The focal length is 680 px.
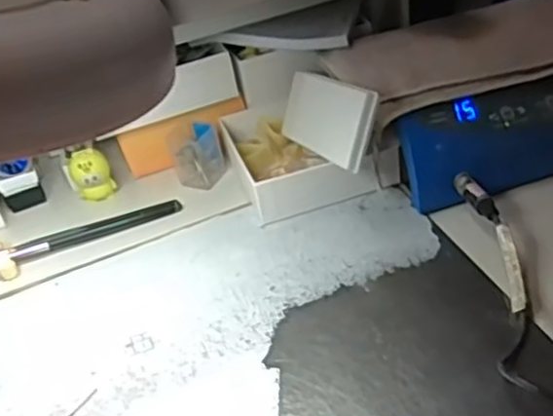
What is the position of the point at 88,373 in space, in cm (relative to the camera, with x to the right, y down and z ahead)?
(-12.8, 11.3, 46.9)

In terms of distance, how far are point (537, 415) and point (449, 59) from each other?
30.3 centimetres

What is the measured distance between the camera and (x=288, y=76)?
0.63 metres

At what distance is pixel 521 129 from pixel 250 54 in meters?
0.25

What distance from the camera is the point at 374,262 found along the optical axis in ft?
1.66

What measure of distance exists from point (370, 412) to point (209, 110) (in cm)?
34.1

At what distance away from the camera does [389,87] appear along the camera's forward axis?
0.54 meters

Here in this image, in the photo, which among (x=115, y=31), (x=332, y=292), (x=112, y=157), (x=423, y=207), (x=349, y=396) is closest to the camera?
(x=115, y=31)

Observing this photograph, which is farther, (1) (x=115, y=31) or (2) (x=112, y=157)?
(2) (x=112, y=157)

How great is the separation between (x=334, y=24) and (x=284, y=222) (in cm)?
19.2

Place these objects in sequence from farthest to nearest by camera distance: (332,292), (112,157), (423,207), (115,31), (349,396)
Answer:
(112,157)
(423,207)
(332,292)
(349,396)
(115,31)

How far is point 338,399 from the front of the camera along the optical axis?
41.2 cm

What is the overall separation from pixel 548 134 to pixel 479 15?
0.454ft

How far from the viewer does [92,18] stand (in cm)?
26.8

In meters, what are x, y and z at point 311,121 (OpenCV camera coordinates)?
(0.030, -0.070, 0.570)

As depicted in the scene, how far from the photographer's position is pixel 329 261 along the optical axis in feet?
1.70

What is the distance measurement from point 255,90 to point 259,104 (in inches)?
0.53

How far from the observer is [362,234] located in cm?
53.7

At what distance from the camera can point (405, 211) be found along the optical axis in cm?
55.3

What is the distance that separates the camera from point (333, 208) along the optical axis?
0.57 metres

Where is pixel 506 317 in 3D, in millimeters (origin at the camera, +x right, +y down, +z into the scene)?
(156, 73, 443)

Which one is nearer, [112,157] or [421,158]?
[421,158]

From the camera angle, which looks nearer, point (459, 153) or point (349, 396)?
point (349, 396)
